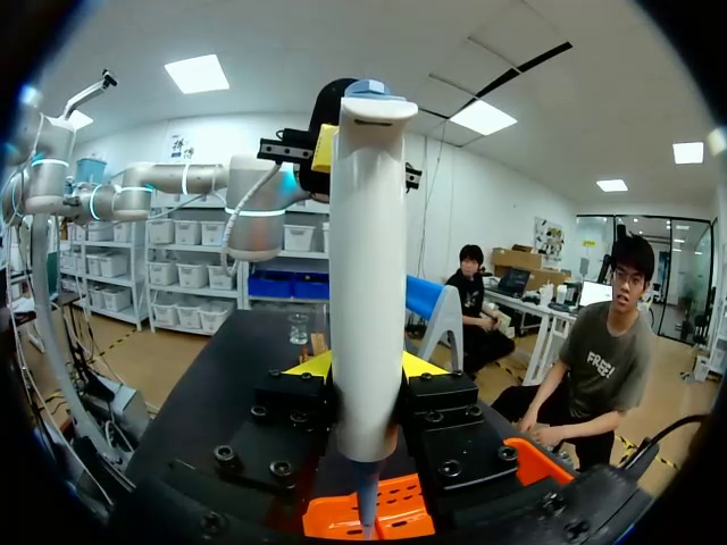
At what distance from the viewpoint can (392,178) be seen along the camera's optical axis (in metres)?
0.071

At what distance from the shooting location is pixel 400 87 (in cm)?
184.3

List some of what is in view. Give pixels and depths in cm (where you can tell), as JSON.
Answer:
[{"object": "orange tray", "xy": [403, 504]}, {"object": "white pipette", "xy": [366, 274], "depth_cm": 7.4}]

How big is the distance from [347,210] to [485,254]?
3736 mm

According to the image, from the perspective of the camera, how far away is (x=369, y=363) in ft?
0.256

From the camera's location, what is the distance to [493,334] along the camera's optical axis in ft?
5.730

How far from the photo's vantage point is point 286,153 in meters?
0.165

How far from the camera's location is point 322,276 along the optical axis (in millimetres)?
2602

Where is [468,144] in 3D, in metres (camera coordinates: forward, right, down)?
(2.904, 1.435, -1.734)

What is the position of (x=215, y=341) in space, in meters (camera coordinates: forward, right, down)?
(0.623, -0.485, 0.239)

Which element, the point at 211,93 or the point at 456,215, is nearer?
the point at 211,93

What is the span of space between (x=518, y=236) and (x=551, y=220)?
1.234 m

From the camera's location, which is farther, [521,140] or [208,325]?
[521,140]

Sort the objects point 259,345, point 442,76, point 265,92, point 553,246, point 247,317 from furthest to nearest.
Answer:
point 553,246 → point 265,92 → point 442,76 → point 247,317 → point 259,345

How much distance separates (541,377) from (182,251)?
3859mm

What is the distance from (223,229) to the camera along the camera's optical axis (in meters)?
1.947

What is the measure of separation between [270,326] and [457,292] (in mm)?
698

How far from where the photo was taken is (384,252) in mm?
74
